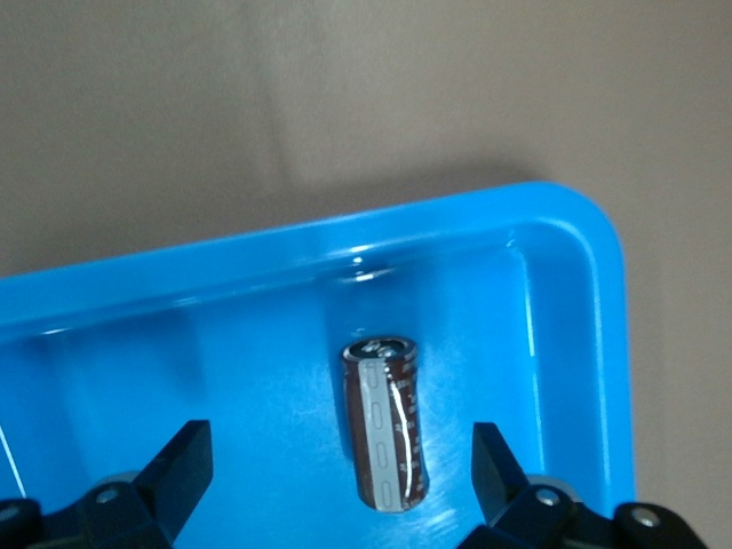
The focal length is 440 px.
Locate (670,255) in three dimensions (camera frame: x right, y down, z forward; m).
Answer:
(0.139, -0.011, 0.203)

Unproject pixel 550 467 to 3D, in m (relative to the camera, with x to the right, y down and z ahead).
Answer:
(0.084, 0.087, 0.205)

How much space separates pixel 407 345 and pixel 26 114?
15.6cm

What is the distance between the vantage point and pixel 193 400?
0.174m

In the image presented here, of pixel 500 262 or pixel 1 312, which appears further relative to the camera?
pixel 500 262

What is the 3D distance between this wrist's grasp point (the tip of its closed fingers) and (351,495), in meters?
0.044

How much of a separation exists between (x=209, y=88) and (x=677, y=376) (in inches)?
9.69

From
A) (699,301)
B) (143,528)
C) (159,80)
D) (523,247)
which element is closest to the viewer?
(143,528)

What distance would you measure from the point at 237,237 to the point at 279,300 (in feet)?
0.134

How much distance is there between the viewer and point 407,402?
158mm

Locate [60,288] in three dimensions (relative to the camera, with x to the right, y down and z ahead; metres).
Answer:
(-0.093, 0.003, 0.132)

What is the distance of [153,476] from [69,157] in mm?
114

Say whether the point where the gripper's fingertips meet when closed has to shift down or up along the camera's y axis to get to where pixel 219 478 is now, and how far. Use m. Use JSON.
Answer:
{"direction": "down", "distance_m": 0.020}

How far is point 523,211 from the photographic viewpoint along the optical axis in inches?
6.01

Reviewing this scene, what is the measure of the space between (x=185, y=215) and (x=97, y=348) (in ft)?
0.196

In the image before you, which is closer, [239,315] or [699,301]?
[239,315]

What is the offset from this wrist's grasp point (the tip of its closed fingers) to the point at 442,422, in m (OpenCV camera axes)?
(0.042, 0.001, 0.030)

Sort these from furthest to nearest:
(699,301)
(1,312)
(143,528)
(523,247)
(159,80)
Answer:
1. (699,301)
2. (523,247)
3. (159,80)
4. (1,312)
5. (143,528)

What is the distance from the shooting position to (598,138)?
0.187 metres

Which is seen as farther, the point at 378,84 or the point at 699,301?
the point at 699,301

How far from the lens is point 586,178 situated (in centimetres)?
18.9

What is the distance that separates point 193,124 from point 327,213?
58mm

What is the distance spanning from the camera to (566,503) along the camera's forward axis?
10.2cm

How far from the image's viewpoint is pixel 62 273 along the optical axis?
0.431 feet

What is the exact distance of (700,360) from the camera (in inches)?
8.53

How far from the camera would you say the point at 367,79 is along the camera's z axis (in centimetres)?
16.7

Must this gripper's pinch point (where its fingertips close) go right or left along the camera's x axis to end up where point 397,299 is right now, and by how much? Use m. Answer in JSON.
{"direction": "right", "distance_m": 0.022}
